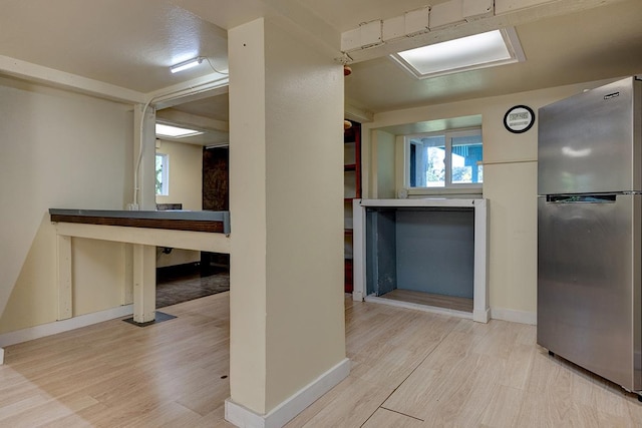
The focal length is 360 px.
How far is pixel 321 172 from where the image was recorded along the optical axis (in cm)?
203

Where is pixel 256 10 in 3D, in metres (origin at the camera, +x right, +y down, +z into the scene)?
(-0.28, -0.89, 1.58)

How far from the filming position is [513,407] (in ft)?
6.22

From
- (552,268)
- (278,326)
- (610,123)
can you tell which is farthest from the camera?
(552,268)

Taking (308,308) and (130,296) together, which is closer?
(308,308)

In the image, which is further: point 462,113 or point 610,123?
point 462,113

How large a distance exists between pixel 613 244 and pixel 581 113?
2.65ft

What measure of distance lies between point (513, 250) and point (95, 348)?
356 centimetres

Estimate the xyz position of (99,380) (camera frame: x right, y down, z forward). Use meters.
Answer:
(-1.34, 1.01, 2.18)

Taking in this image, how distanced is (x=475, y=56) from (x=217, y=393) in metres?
2.77

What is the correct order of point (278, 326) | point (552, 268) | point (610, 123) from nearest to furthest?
1. point (278, 326)
2. point (610, 123)
3. point (552, 268)

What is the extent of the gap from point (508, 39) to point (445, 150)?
2.15 meters

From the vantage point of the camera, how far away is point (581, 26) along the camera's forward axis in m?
1.99

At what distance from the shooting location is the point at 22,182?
2777 mm

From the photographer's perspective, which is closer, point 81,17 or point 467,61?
point 81,17

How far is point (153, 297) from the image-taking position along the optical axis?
3.34 m

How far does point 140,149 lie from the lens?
3215 mm

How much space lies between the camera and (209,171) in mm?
6141

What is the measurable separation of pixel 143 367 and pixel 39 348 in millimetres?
962

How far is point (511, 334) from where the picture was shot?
117 inches

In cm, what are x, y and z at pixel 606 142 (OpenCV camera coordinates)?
(164, -41, 207)

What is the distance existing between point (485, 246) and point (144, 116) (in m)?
3.25

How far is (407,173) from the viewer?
4.55m
